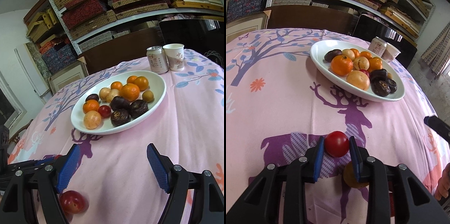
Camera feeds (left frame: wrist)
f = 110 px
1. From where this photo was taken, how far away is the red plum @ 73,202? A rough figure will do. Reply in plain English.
113mm, roughly.
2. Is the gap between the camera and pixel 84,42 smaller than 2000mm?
yes
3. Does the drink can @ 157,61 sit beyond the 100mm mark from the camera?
yes
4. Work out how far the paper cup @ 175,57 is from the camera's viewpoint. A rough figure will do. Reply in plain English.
279mm from the camera.
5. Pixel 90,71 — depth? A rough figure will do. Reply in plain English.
About 1221mm.
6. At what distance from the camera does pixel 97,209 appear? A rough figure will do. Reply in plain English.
I'd estimate 120mm.
